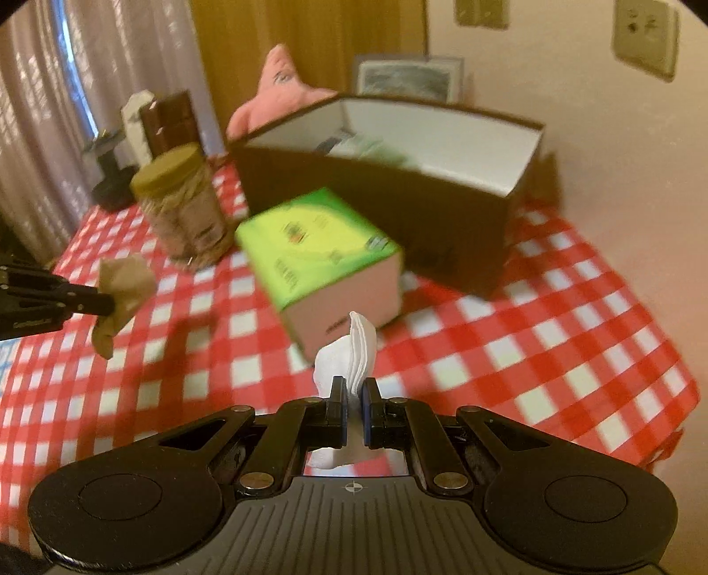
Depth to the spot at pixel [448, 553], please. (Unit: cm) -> Roughly 3.8 cm from the viewpoint.
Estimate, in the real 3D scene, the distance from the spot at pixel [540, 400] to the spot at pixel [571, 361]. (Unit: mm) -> 55 mm
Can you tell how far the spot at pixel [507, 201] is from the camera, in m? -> Estimated at 0.217 m.
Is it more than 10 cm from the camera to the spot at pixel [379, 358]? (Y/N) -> Y
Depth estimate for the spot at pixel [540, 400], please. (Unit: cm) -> It's 22.7 cm away.
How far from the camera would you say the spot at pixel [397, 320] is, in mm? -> That's 300 mm.
